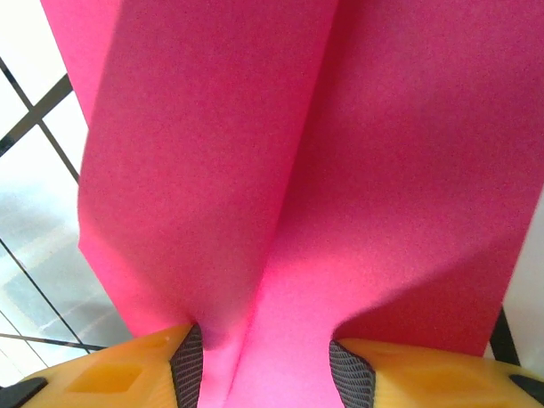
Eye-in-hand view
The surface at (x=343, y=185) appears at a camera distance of 2.6 inches.
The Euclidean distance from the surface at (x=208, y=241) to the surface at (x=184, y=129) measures 1.0 inches.
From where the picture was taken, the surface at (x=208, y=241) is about 3.2 inches away.
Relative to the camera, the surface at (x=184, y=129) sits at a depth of 2.7 inches.
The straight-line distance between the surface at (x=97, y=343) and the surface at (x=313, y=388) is 4.3 inches.
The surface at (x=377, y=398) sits 2.8 inches from the camera.
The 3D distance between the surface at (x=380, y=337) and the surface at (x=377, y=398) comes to 0.5 inches.
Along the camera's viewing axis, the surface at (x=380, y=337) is 3.0 inches out.
